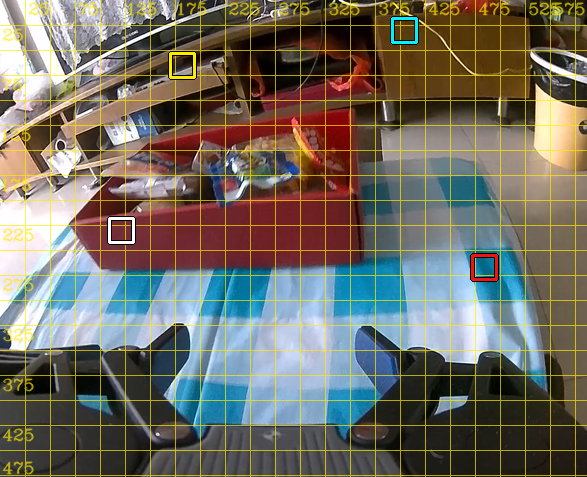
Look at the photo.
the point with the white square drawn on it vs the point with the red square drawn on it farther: the point with the white square drawn on it
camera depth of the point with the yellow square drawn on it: 880 mm
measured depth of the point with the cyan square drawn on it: 692 mm
